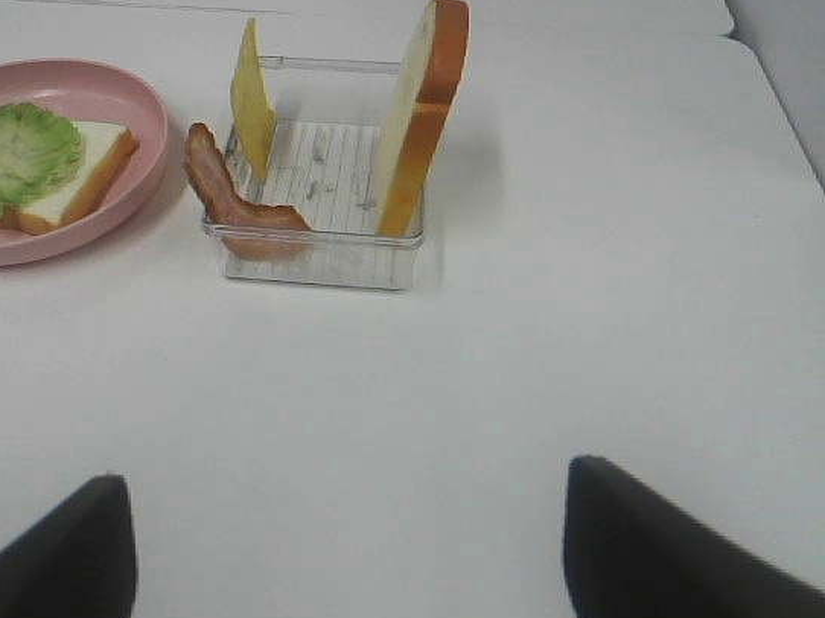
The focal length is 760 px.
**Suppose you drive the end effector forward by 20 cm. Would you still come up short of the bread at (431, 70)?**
Yes

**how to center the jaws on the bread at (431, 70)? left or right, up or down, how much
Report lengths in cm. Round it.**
Right: 6 cm, up: 5 cm

